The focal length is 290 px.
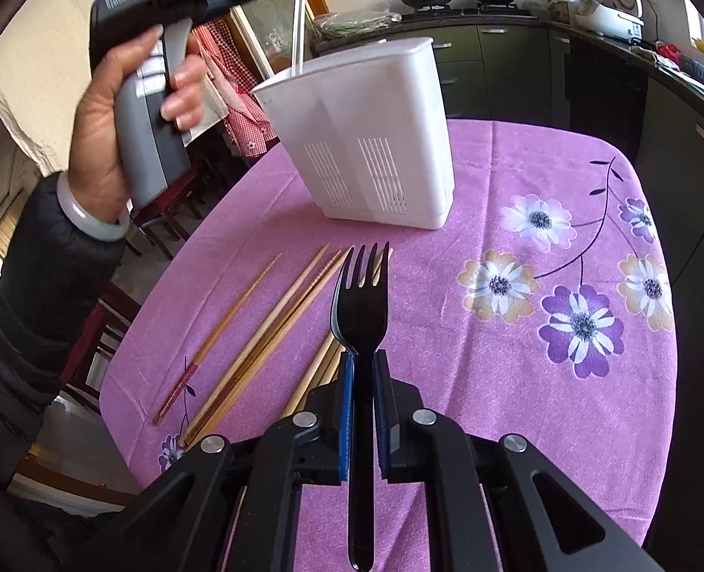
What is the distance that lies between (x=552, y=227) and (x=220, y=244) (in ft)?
1.25

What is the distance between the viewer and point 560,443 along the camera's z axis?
125 mm

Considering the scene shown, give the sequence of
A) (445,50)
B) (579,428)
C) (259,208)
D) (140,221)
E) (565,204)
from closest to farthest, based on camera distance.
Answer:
(579,428) → (565,204) → (259,208) → (445,50) → (140,221)

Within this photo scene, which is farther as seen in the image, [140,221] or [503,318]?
[140,221]

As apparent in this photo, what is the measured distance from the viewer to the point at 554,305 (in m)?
0.18

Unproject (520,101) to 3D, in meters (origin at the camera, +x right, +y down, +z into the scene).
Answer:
(0.955, -1.063, 1.235)

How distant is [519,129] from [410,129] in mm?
259

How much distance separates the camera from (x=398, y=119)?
17.1 cm

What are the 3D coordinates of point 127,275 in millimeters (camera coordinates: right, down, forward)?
(-2069, -103, 2135)

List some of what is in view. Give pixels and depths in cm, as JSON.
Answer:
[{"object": "black plastic fork", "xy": [364, 301], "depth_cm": 14.3}, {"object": "pink flowered tablecloth", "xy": [504, 359], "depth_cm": 17.0}]

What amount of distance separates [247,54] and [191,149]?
97.6cm

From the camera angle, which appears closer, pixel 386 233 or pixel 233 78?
pixel 386 233

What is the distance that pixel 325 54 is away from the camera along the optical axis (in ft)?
4.14

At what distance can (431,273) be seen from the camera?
0.750ft

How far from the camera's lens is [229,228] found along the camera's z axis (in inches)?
14.90

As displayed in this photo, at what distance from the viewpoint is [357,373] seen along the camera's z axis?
12.2cm

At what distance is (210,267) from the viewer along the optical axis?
340mm

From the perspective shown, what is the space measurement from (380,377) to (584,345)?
15.5 centimetres
